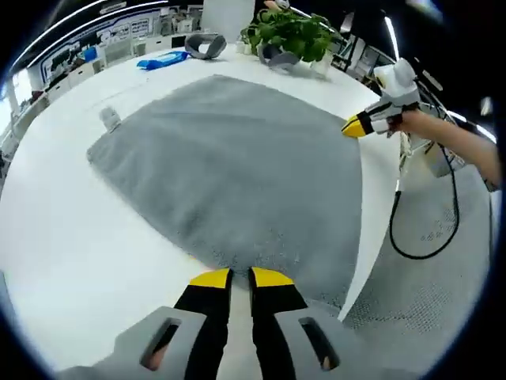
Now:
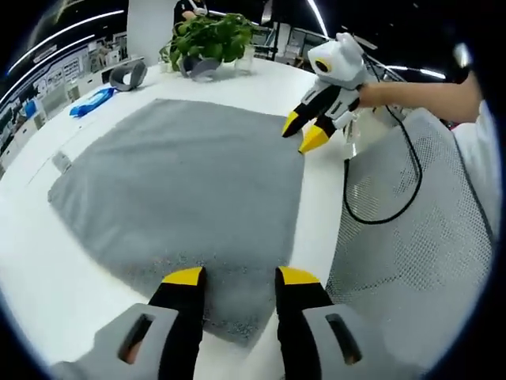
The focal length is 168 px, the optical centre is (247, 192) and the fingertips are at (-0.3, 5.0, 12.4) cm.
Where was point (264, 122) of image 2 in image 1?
[327, 119]
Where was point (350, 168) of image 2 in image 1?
[399, 201]
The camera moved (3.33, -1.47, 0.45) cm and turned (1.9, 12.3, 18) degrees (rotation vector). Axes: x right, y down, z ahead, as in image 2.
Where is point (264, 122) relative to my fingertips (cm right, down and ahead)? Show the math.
Match in image 1: (327, 119)
Lens distortion: too large to triangulate
Estimated depth ≈ 30.2 cm
Right of the camera ≈ 3.2 cm
Down from the camera ≈ -13.6 cm
From the fingertips = (right, down, depth) - fingertips = (3.2, -13.6, 30.2) - (-0.3, 5.0, 12.4) = (3.5, -18.6, 17.8) cm
If I closed now, would that point be between the fingertips? no
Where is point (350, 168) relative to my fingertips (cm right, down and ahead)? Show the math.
Match in image 1: (399, 201)
Lens distortion: too large to triangulate
Estimated depth ≈ 24.1 cm
Right of the camera ≈ 17.3 cm
Down from the camera ≈ -4.1 cm
From the fingertips = (right, down, depth) - fingertips = (17.3, -4.1, 24.1) - (-0.3, 5.0, 12.4) = (17.6, -9.1, 11.7) cm
If I closed now, would that point be between the fingertips? no
